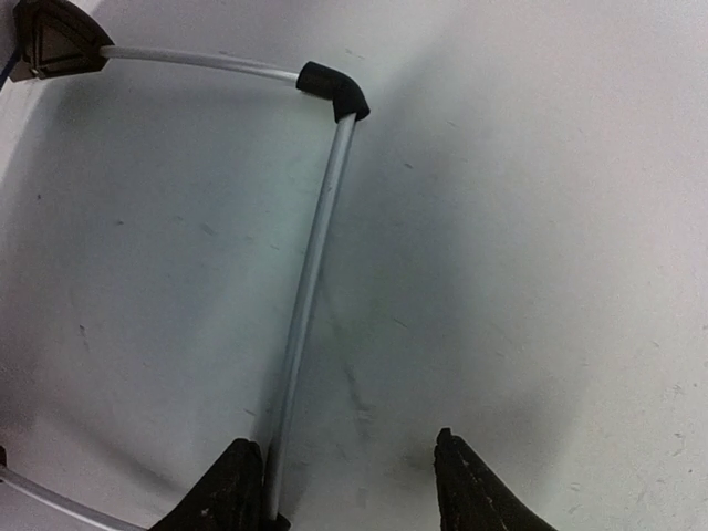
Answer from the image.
Prompt: which is deeper the point at (x=266, y=333) or the point at (x=548, y=32)
Response: the point at (x=548, y=32)

Prompt: How far are the point at (x=511, y=143) and the point at (x=193, y=282) from each other?
Response: approx. 11.1 centimetres

Prompt: Need depth of the point at (x=394, y=230) from the camera.
Response: approx. 10.9 centimetres

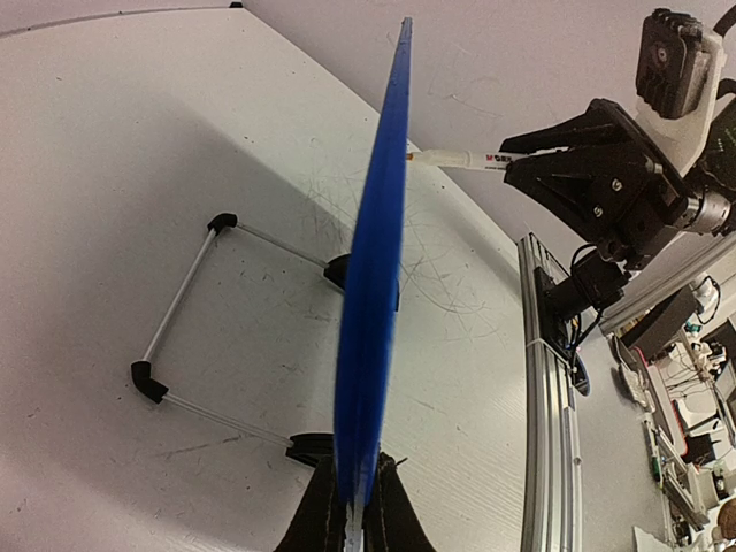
Prompt: which is deeper the point at (x=234, y=534) or the point at (x=47, y=444)
Response: the point at (x=234, y=534)

Prompt: How far are the point at (x=429, y=46) and the point at (x=234, y=534) from each other?
Response: approx. 72.0 centimetres

Prompt: Need depth of the point at (x=224, y=221) from the camera.
Response: approx. 29.7 centimetres

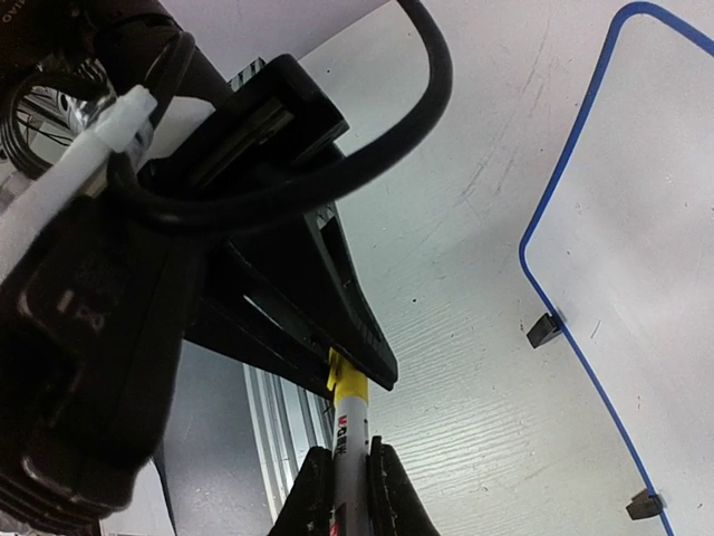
Prompt: which is deeper the cap at (x=345, y=380) or the point at (x=503, y=281)
Response: the point at (x=503, y=281)

Prompt: How far are the white barrel at (x=349, y=418) and the cap at (x=345, y=380) from each other?
Response: approx. 1.8 centimetres

Prompt: Need depth of the white barrel at (x=349, y=418) from the camera.
Response: approx. 10.3 centimetres

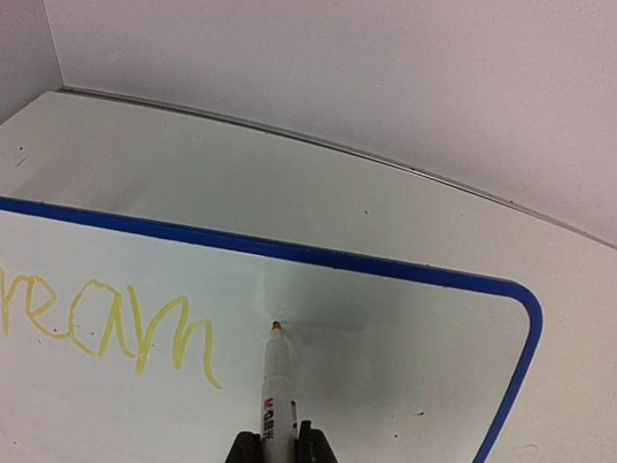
Prompt: which is deeper the white marker at (x=277, y=392) or the point at (x=162, y=143)
Response: the point at (x=162, y=143)

Prompt: How far are the point at (x=560, y=332) and the point at (x=162, y=143) from each other?
Response: approx. 54.8 centimetres

Prompt: Need depth of the point at (x=434, y=367) from the camera.
Response: approx. 15.0 centimetres

